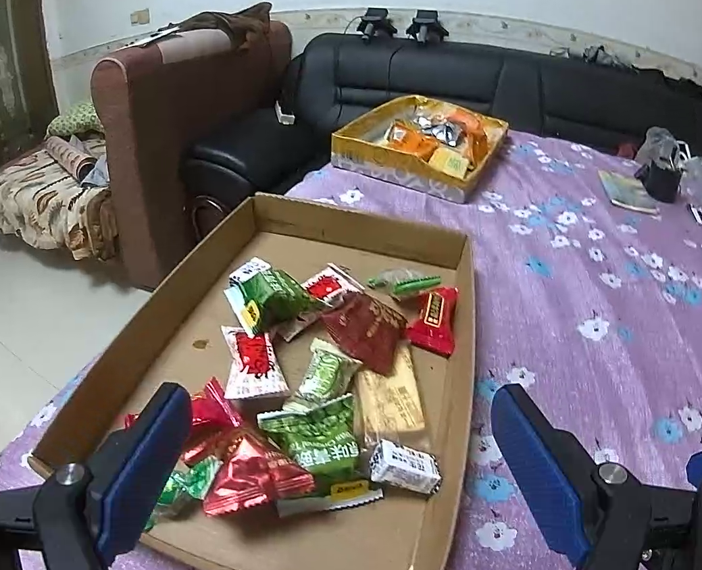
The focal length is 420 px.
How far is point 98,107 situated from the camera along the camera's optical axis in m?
1.079

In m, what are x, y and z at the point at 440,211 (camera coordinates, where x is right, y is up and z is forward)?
(0.099, 0.080, 0.446)

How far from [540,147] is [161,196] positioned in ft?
3.899

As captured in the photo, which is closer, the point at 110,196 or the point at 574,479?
the point at 574,479

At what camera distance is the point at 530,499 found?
0.278 ft

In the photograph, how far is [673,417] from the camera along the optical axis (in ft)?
0.737

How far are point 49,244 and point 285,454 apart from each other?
75.59 inches

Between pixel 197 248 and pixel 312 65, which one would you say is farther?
pixel 312 65

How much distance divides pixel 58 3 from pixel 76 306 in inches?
95.54

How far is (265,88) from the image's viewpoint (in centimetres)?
161.0

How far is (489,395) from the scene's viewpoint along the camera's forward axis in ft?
0.847

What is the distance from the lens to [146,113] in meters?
1.107

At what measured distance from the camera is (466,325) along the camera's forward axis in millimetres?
270

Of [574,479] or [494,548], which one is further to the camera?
[494,548]

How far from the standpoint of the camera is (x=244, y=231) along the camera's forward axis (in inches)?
14.72

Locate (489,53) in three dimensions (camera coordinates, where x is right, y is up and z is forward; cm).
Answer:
(53.7, 88.5, 135.6)

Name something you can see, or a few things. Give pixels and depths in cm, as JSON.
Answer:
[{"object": "shallow cardboard tray", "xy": [272, 221], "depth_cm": 38.9}, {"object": "black sofa", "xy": [482, 86], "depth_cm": 136.1}, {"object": "yellow box", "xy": [380, 161], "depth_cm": 49.4}]

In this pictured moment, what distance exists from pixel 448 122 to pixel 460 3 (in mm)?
1264
